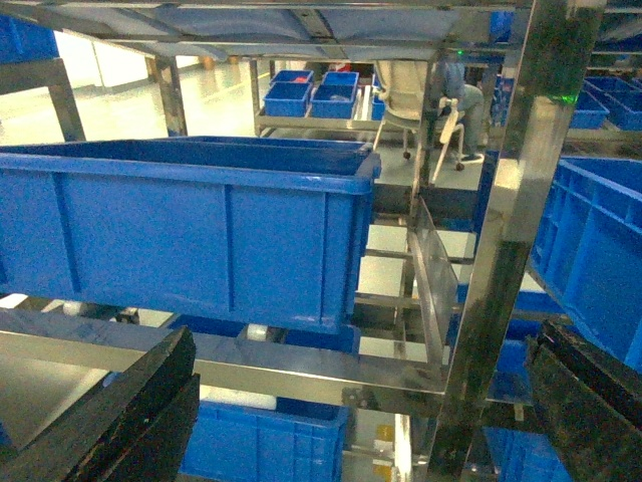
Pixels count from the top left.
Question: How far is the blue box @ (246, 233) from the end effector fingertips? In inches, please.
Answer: 13.1 in

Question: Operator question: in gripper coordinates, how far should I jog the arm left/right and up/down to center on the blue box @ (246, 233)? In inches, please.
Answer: left: 3.7 in, down: 5.0 in

